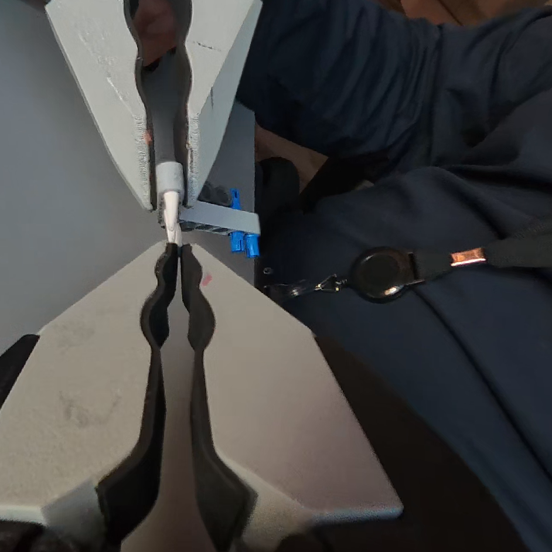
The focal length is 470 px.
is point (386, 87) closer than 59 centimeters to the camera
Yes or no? Yes
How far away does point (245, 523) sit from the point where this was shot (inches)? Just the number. 2.7
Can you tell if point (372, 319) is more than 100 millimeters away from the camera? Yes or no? Yes
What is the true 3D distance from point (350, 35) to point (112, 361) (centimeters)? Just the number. 32.3
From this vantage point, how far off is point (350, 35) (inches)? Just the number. 13.5
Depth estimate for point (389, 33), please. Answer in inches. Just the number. 14.6
